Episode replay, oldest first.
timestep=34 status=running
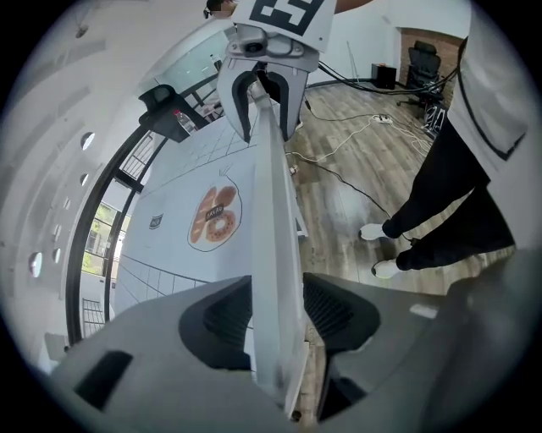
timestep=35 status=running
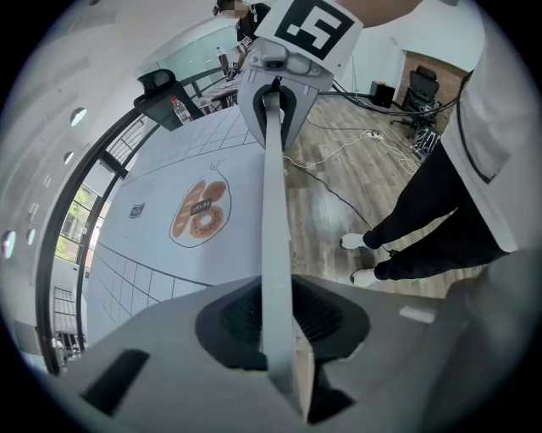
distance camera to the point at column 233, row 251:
174 mm
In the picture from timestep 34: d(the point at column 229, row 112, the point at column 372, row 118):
2061 mm
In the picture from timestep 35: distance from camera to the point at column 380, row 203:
937 mm
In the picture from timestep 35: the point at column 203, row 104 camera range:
874 mm
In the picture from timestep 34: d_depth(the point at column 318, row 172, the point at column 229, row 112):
988 mm
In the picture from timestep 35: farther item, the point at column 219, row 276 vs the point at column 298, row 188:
the point at column 298, row 188
